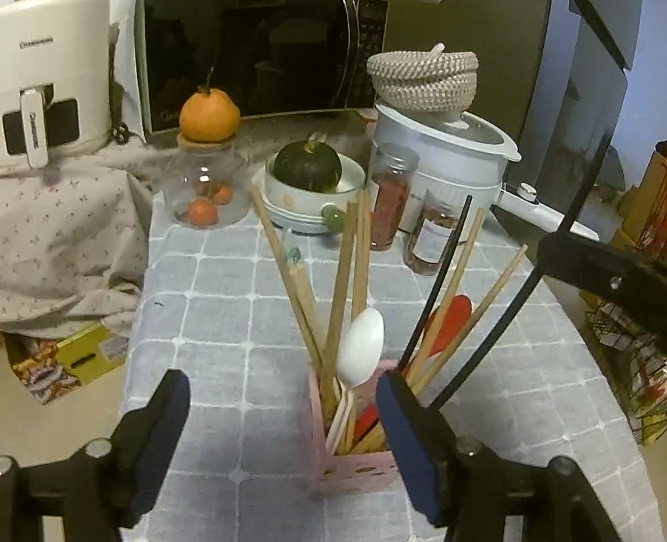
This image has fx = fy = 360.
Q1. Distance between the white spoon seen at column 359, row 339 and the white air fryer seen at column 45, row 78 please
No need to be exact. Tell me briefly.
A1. Around 540 mm.

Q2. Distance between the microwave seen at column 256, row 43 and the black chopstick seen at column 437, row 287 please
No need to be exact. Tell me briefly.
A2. Around 460 mm.

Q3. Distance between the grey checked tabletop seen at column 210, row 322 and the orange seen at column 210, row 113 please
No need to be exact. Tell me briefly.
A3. Around 257 mm.

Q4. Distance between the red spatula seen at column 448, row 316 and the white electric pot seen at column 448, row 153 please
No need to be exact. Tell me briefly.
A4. Around 290 mm.

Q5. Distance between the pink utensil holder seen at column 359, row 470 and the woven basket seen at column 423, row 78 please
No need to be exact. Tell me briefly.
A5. Around 465 mm.

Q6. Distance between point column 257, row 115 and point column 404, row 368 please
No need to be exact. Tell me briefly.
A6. Around 478 mm.

